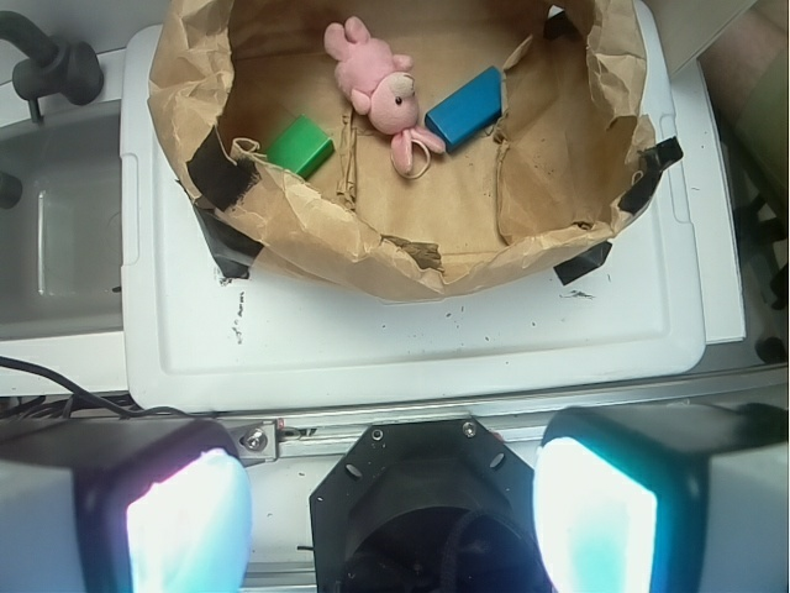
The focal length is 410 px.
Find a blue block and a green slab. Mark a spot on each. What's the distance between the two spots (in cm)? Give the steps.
Blue block: pixel (467, 106), depth ~ 27.3 cm
Green slab: pixel (300, 145), depth ~ 27.0 cm
Difference in the image plane ~ 11.6 cm
Depth difference = 27.3 - 27.0 = 0.3 cm
Distance = sqrt(difference in the image plane**2 + depth difference**2) = sqrt(11.6**2 + 0.3**2) = 11.6 cm
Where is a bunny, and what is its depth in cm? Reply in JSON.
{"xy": [375, 89], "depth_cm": 25.8}
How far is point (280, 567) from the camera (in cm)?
26.8
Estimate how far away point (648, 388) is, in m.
0.275
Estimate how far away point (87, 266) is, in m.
0.297
